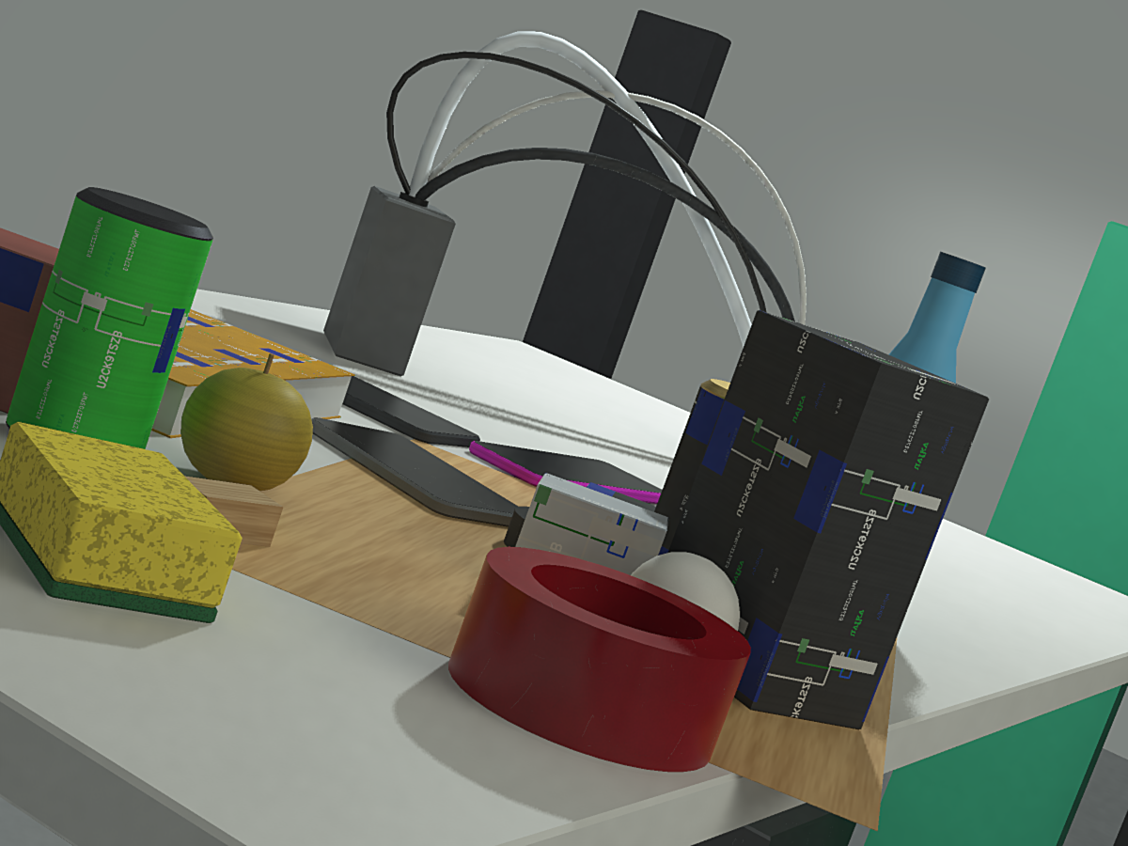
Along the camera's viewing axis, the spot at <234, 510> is 32.5 inches out.
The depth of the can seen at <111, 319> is 33.7 inches.
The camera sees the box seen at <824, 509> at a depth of 33.2 inches.
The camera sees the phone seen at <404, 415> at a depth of 49.7 inches.
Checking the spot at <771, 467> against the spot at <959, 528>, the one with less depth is the spot at <771, 467>.
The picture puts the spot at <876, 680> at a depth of 34.9 inches.
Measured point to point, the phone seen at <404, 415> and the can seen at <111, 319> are 16.6 inches apart.
